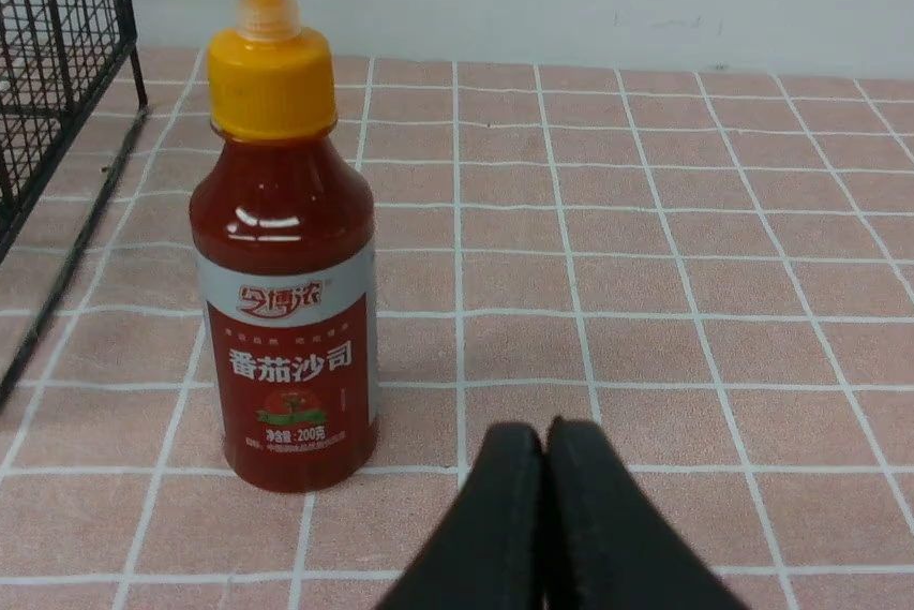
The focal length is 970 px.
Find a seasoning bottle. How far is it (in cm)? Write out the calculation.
Position in the image: (281, 206)
Endpoints: (189, 213), (373, 204)
Size in pixels = sqrt((373 - 189)^2 + (213 - 204)^2) = 184 px
Real size: about 5.6 cm
Depth = focal length * real size / size in pixels = 970 * 5.6 / 184 = 29.5 cm
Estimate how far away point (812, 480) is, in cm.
36.3
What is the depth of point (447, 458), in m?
0.360
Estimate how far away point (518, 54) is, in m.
0.615
